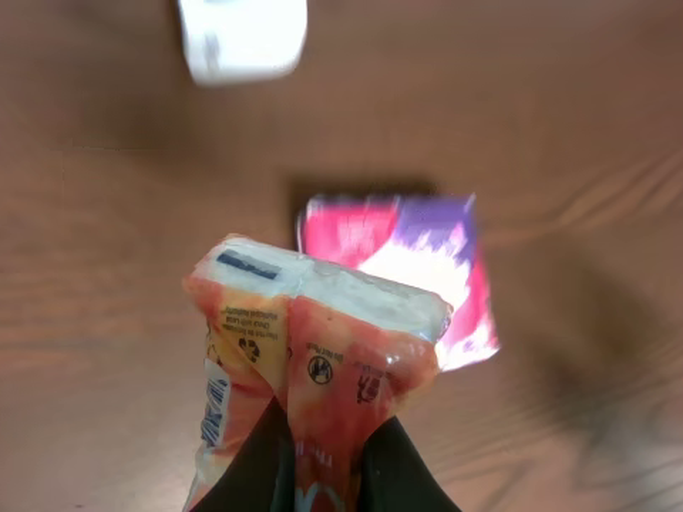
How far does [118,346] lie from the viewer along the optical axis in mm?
299

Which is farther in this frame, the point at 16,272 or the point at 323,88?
the point at 323,88

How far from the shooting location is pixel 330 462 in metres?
0.078

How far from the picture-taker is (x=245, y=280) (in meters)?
0.088

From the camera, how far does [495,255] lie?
1.338 ft

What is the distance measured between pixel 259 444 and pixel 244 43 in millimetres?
297

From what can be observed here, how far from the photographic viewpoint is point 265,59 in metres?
0.339

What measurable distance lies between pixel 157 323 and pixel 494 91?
0.355m

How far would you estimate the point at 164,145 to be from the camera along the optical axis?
1.077ft

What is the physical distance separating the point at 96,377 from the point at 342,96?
0.280 metres

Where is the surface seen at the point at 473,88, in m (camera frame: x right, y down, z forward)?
(0.119, -0.153, 0.426)

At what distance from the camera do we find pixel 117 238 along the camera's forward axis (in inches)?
12.15

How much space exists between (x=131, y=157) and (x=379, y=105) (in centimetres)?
20.2

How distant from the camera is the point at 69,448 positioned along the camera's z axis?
0.923 ft

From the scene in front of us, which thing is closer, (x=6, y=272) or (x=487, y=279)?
(x=6, y=272)

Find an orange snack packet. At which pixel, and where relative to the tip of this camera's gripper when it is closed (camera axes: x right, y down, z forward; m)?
[318, 342], offset (0.001, -0.019, -0.016)

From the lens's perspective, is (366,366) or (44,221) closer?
(366,366)

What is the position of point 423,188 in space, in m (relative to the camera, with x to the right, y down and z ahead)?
(0.068, -0.057, 0.394)
